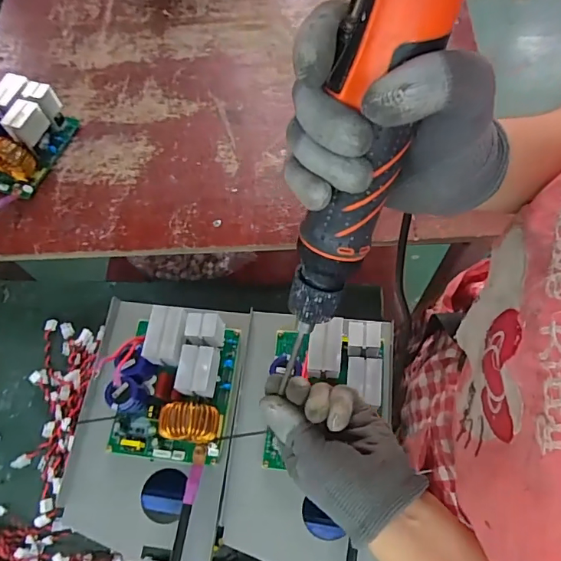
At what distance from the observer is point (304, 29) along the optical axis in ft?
0.65

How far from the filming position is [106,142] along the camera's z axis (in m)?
0.70

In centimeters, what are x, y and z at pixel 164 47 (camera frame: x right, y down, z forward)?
(-18.8, -37.7, 78.0)

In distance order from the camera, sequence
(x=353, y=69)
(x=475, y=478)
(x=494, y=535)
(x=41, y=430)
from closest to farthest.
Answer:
1. (x=353, y=69)
2. (x=494, y=535)
3. (x=475, y=478)
4. (x=41, y=430)

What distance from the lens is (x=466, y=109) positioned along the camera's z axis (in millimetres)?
204

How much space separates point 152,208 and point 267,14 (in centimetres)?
39.8

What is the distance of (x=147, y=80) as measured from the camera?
74.7 cm

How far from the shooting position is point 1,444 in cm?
59.1

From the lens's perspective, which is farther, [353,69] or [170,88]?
[170,88]

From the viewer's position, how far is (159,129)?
70.3cm

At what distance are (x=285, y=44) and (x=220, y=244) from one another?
36.6cm

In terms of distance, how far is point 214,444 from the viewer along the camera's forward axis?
0.48m

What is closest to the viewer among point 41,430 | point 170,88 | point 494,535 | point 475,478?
point 494,535

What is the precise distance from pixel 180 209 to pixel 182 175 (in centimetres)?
5.9

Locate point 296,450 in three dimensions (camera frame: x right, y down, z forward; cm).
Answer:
(1.1, 11.9, 31.8)

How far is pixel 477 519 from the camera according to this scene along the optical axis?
25.4 cm

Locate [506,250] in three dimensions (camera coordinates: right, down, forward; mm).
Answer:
(144, -19, 291)

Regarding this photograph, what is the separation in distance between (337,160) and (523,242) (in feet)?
0.45

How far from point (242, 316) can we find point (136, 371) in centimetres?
13.5

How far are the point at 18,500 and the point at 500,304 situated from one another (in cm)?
58.7

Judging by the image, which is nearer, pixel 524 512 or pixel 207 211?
pixel 524 512

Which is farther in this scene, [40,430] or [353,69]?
[40,430]

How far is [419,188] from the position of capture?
249mm
